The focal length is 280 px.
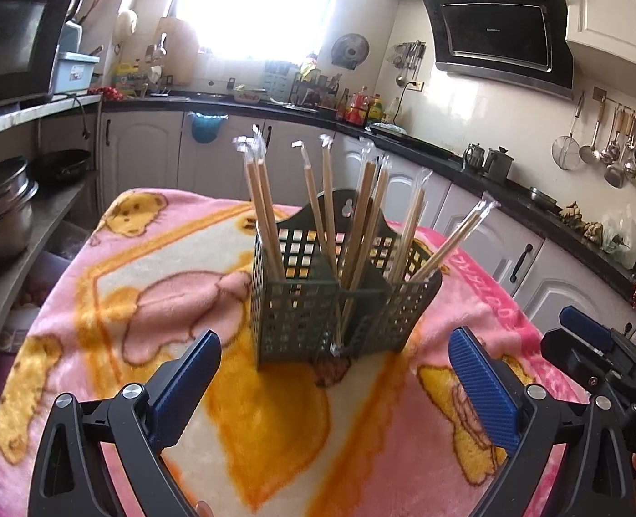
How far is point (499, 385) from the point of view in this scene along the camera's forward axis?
0.224 feet

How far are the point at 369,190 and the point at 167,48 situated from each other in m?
1.79

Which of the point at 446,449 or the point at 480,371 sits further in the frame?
the point at 446,449

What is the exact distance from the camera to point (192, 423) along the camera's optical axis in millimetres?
187

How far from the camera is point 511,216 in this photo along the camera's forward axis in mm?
669

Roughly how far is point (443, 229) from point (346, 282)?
2.463 feet

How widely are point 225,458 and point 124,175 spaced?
1.37 meters

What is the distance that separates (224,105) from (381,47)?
1442 millimetres

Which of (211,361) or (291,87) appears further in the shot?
(291,87)

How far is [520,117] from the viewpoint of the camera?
994mm

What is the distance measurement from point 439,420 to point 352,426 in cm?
9.7

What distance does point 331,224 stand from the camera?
0.846 feet

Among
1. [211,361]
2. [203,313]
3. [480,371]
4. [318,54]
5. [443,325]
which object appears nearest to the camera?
[480,371]

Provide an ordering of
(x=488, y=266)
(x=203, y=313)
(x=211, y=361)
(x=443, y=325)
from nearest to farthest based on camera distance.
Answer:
1. (x=211, y=361)
2. (x=203, y=313)
3. (x=443, y=325)
4. (x=488, y=266)

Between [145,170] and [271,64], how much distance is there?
3.620 feet

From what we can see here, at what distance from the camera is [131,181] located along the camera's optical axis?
1.11 metres

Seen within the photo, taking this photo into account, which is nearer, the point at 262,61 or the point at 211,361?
the point at 211,361

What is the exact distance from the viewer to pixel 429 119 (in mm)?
1519

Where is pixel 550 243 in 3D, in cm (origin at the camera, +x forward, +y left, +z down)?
(57.0, -63.2, -4.2)

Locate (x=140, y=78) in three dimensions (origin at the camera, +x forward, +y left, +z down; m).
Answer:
(1.087, 1.002, -0.996)

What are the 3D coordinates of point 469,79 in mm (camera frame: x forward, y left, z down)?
(1208, -867, -1047)

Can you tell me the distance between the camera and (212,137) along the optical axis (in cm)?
114.0

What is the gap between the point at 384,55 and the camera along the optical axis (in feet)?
5.74
